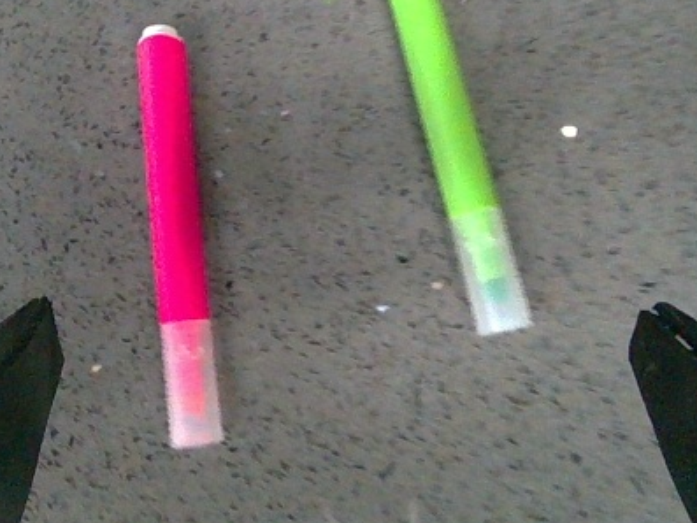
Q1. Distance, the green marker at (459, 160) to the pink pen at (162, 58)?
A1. 9.7 centimetres

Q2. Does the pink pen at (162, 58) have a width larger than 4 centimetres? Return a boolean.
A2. False

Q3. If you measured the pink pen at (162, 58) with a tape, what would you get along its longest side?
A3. 12.7 centimetres

